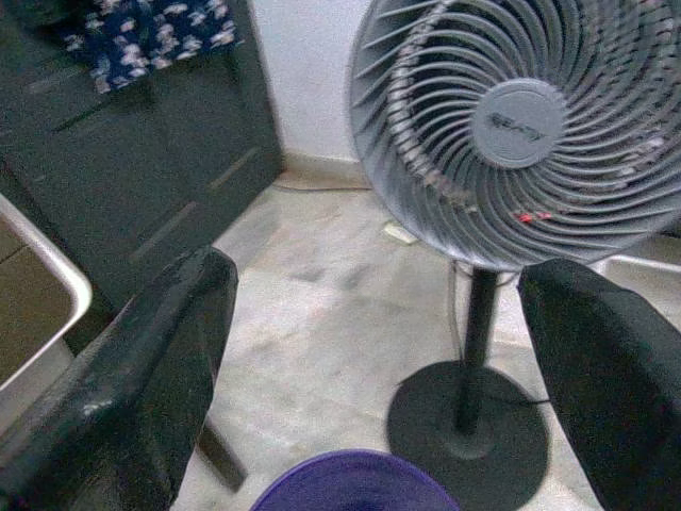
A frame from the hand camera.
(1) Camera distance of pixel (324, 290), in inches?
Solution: 42.5 in
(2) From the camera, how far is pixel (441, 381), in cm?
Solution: 85.0 cm
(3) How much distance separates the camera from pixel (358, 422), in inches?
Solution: 32.9 in
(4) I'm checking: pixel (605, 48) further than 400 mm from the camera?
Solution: nope
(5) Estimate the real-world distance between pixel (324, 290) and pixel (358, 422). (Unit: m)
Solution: 0.345 m
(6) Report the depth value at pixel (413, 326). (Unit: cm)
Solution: 96.6 cm
